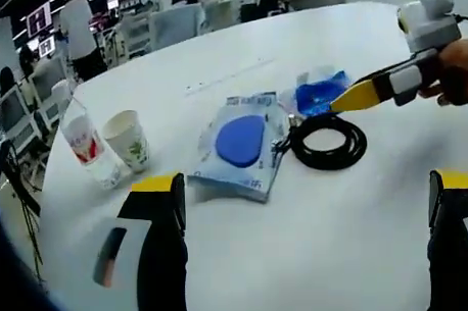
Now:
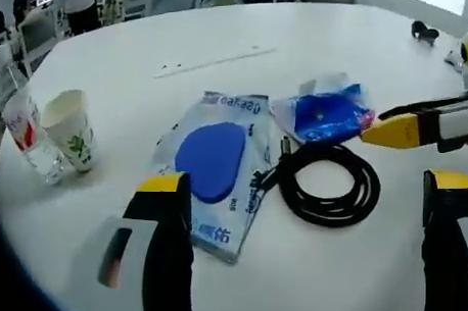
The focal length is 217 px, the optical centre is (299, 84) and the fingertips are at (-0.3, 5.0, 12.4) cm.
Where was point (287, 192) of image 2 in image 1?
[298, 152]
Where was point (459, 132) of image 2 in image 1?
[408, 85]
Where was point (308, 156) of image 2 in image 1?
[310, 127]
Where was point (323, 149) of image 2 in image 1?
[321, 121]
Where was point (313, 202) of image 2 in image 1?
[318, 155]
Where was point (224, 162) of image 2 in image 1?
[250, 140]
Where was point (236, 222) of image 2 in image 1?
[264, 175]
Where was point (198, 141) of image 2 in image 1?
[229, 131]
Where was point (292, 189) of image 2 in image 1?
[302, 149]
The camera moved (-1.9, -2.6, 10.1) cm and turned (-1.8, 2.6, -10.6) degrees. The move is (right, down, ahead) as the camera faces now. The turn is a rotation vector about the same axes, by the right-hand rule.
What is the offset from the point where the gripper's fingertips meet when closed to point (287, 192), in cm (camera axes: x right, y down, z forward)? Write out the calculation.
In image 1: (298, 152)
Lens distortion: too large to triangulate
Depth by eye ~ 19.3 cm
Right of the camera ~ -1.2 cm
Down from the camera ~ 10.6 cm
Offset = (right, down, depth) - fingertips = (-1.2, 10.6, 19.3) - (-0.3, 5.0, 12.4) = (-0.9, 5.6, 6.9) cm
Between the fingers? no
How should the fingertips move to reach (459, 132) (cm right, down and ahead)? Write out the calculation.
In image 1: (408, 85)
Lens distortion: too large to triangulate
Depth by eye ~ 14.4 cm
Right of the camera ~ 13.5 cm
Down from the camera ~ 4.1 cm
Offset = (right, down, depth) - fingertips = (13.5, 4.1, 14.4) - (-0.3, 5.0, 12.4) = (13.8, -0.9, 2.0) cm
Between the fingers? no
